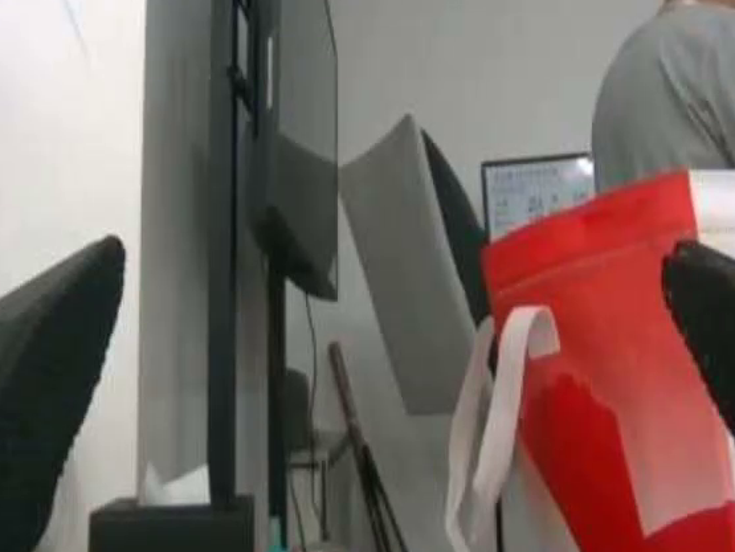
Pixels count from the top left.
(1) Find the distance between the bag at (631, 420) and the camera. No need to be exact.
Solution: 32 cm
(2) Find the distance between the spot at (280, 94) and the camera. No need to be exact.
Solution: 95 cm
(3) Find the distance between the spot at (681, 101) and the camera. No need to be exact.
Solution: 107 cm
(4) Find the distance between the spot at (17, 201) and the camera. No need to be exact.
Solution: 98 cm
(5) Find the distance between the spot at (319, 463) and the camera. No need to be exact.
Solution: 204 cm
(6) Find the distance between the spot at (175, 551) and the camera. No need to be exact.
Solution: 81 cm
